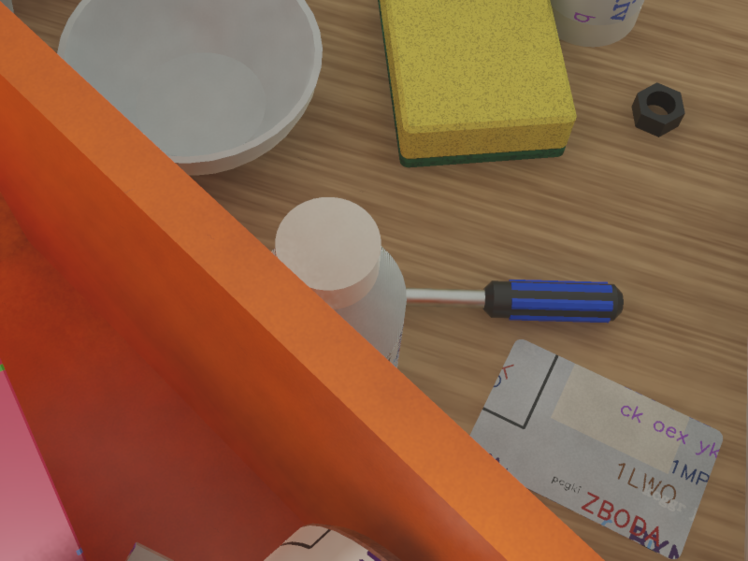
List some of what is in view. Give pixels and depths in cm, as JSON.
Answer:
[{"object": "card", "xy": [598, 447], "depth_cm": 38.4}, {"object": "bowl", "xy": [200, 72], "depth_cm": 45.1}]

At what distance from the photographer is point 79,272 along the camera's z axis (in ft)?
1.20

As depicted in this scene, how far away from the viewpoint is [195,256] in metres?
0.22

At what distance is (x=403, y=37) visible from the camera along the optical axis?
1.416 ft

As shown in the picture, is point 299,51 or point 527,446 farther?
point 299,51

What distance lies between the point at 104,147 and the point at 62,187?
0.05m

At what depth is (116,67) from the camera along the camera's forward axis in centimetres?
43.9

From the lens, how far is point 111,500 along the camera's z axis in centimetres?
36.7

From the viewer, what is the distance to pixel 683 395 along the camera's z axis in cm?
39.5

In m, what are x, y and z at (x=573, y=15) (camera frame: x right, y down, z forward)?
(0.089, -0.118, 0.454)

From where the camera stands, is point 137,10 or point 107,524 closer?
point 107,524

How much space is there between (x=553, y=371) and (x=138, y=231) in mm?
202

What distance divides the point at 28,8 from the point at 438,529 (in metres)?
0.35

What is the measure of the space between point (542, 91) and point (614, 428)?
0.14 m

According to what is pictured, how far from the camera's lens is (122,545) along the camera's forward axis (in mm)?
360

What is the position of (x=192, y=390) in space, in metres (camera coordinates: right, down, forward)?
(-0.063, 0.038, 0.353)

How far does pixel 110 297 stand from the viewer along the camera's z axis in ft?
1.15

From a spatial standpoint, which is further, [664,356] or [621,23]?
[621,23]
